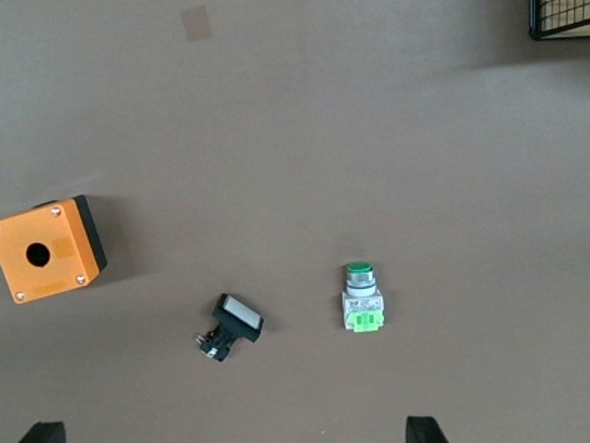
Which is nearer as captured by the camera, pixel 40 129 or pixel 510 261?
pixel 40 129

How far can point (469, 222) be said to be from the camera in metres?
0.58

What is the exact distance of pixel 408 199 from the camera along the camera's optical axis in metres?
0.57

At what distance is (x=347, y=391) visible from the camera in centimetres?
60.6

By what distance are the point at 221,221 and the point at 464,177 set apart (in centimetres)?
24.2

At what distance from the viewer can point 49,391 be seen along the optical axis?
1.936 ft

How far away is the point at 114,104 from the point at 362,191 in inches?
9.90

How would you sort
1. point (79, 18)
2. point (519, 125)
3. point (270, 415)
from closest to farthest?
point (79, 18), point (519, 125), point (270, 415)

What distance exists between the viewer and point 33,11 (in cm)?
51.7

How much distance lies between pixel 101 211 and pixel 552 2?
46.2 cm

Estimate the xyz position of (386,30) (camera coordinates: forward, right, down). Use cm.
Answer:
(53.6, 8.5, -17.8)

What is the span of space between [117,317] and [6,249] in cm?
13.3

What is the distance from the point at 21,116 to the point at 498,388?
0.56m

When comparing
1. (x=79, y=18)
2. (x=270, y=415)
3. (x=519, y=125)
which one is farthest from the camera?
(x=270, y=415)

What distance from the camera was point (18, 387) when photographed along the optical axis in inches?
23.14

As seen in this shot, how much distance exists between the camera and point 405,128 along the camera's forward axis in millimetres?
555

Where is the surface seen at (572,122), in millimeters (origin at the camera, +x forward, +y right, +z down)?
(562, 269, -96)

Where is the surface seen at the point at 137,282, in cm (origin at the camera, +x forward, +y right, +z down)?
(57.1, -15.8, 6.1)

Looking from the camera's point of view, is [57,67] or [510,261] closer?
[57,67]

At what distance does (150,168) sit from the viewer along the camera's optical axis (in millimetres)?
550

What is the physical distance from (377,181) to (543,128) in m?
0.17

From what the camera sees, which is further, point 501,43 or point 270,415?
point 270,415

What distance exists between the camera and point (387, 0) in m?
0.53
